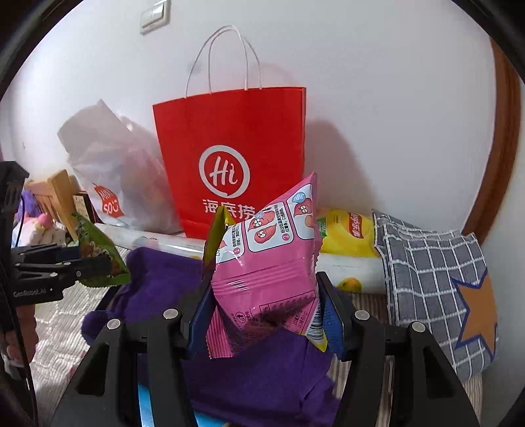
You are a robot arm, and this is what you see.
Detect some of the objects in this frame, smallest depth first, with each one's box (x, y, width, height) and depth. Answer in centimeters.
- purple towel: [82, 248, 257, 179], 18.2 cm
- red paper bag: [153, 81, 152, 158], 25.3 cm
- white plastic bag: [58, 100, 122, 134], 29.0 cm
- yellow chip bag: [317, 210, 62, 48], 33.4 cm

